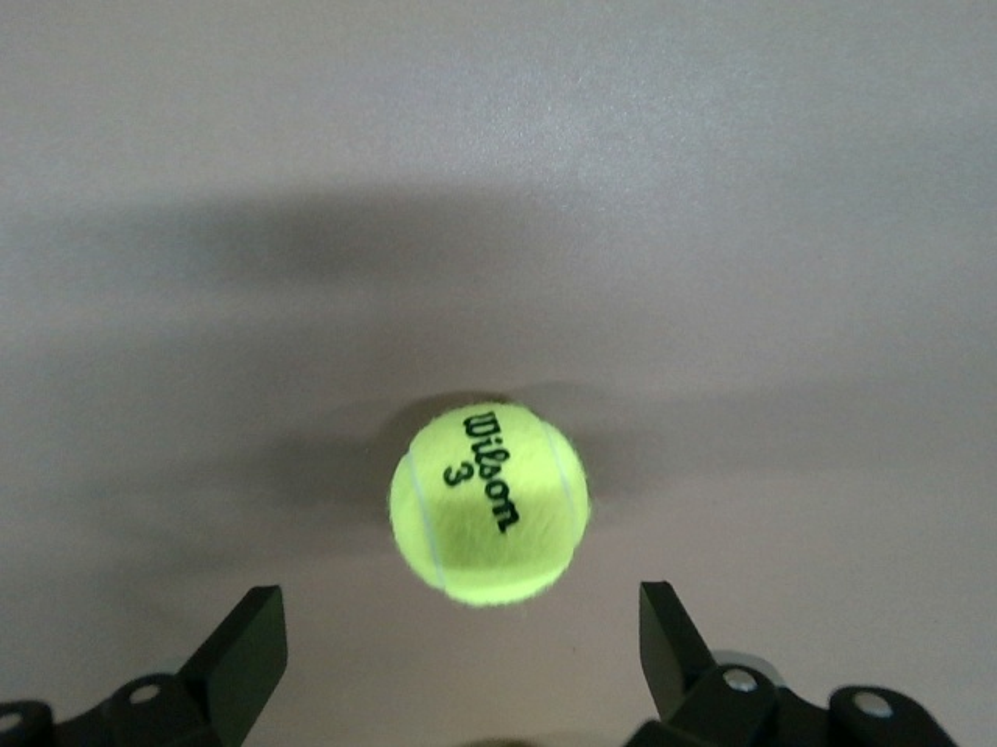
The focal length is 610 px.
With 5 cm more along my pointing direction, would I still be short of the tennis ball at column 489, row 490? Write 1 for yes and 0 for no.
0
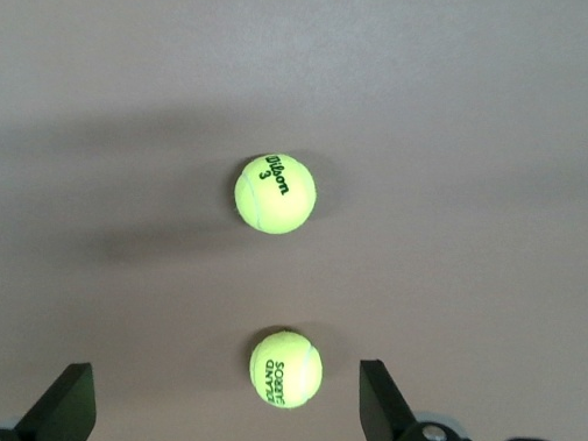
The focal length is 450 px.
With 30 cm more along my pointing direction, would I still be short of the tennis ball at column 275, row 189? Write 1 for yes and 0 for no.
0
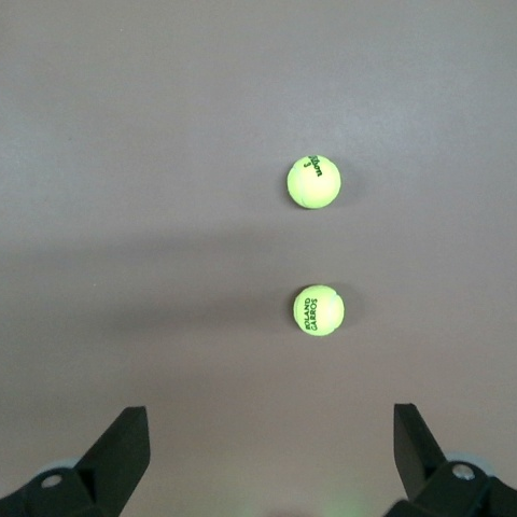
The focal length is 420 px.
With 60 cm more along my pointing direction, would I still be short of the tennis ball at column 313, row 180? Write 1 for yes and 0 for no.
0
